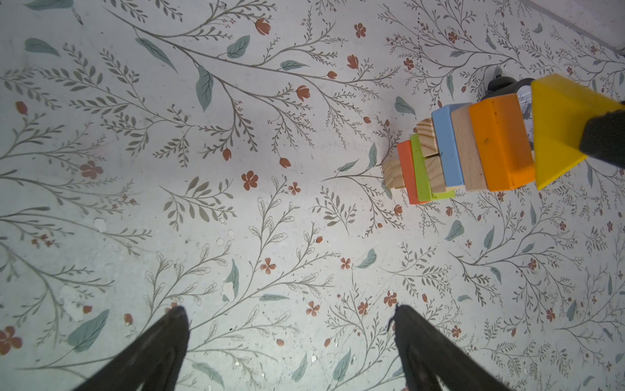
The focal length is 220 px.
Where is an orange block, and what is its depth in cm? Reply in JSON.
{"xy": [502, 141], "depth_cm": 14.4}
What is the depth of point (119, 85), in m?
0.190
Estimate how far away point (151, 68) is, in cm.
19.8
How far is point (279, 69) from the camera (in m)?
0.231
